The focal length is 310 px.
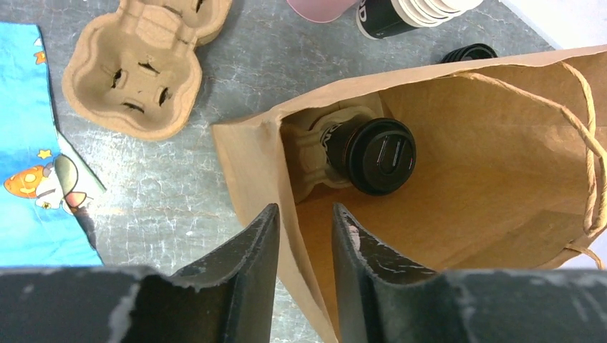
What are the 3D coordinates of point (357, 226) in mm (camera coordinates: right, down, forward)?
(18, 20, 112)

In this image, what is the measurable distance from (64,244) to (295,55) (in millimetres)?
355

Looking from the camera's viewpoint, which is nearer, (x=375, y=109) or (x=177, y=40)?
(x=177, y=40)

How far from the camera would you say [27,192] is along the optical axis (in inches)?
11.72

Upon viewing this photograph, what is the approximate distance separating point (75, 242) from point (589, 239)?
0.463 meters

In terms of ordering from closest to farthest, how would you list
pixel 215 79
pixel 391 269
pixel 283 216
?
1. pixel 391 269
2. pixel 283 216
3. pixel 215 79

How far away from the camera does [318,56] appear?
0.436m

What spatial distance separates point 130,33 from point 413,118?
12.94 inches

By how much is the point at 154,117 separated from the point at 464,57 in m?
0.448

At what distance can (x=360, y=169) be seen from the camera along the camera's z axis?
33.1 centimetres

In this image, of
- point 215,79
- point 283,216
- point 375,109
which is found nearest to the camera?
point 283,216

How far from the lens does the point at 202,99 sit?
0.385 metres

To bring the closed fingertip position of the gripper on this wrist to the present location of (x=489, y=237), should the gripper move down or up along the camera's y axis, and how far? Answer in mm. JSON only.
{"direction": "down", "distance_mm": 31}

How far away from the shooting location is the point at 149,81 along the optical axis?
1.074 feet

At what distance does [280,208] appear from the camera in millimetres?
142

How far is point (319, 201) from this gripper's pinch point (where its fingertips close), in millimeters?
251

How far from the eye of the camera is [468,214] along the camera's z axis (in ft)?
0.882

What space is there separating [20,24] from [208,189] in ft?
0.827

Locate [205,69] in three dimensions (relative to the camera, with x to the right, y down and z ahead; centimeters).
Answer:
(-12.7, -12.8, 38.3)

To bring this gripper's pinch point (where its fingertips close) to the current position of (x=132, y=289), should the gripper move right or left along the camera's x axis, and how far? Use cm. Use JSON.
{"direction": "left", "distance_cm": 1.7}

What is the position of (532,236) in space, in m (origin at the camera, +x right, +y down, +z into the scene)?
(0.160, 0.046, 0.219)

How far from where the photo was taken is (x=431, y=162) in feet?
1.250

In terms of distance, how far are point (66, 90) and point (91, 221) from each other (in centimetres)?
16.0

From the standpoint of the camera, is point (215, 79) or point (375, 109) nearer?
point (215, 79)

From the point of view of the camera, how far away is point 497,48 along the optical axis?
1.849 ft

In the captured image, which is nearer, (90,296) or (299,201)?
(90,296)

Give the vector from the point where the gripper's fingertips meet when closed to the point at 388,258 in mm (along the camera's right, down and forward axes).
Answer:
(24, 5, -65)
